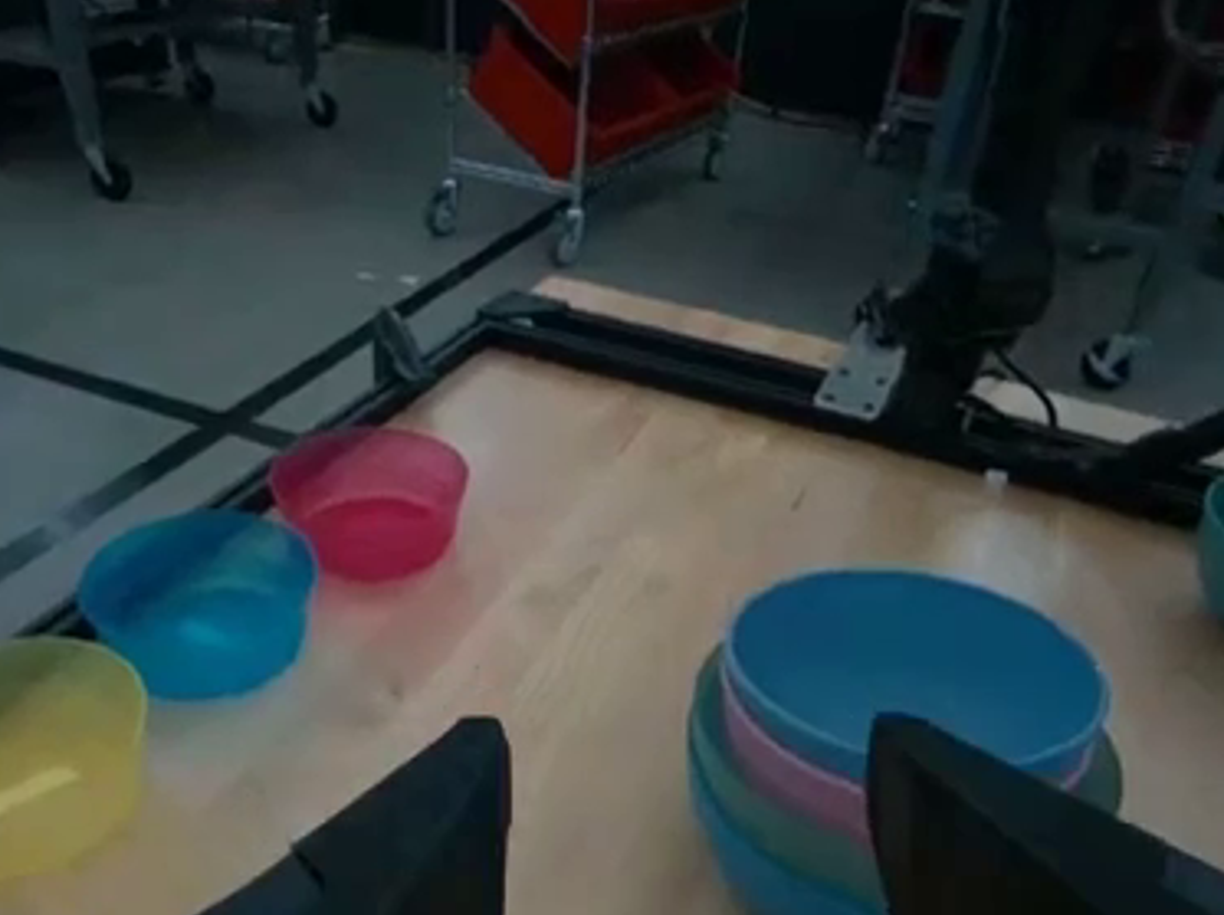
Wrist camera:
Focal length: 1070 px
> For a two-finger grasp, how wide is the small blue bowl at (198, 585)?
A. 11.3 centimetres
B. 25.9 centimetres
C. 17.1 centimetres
A. 11.3 centimetres
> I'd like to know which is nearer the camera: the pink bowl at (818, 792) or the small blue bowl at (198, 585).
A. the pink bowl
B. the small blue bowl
A. the pink bowl
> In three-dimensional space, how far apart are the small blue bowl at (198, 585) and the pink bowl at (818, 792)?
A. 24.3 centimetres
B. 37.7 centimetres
B. 37.7 centimetres
